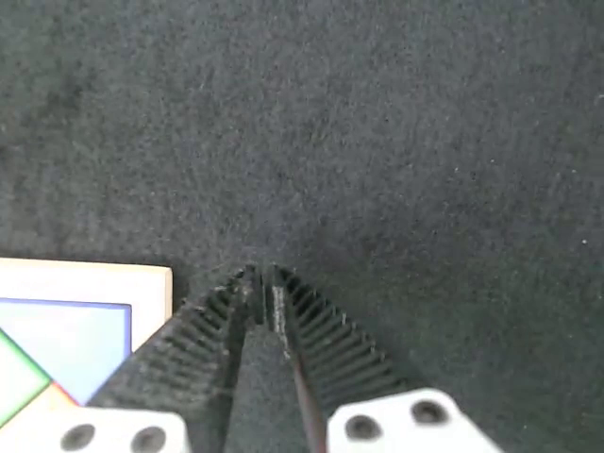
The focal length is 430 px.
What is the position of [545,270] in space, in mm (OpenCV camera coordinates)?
(83, 17, 143)

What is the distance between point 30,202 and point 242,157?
69 mm

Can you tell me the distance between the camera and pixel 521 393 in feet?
0.488

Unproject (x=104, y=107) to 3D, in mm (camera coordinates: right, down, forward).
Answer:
(-59, -35, 133)

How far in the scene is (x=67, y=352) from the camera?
0.139 m

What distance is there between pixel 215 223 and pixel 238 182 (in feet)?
0.050

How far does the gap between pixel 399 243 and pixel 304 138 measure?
0.152 ft

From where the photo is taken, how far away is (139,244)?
0.458 feet

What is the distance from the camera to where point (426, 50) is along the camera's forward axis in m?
0.133

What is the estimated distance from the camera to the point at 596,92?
0.136 m

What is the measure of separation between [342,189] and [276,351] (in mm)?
59

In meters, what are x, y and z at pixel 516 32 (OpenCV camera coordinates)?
(0.068, -0.058, 0.133)

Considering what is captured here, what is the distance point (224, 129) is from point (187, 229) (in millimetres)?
34

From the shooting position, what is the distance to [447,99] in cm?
13.5

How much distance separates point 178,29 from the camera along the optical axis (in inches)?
5.14

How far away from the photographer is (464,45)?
0.436 feet

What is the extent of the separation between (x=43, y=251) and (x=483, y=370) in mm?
152

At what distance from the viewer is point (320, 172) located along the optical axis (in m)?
0.137
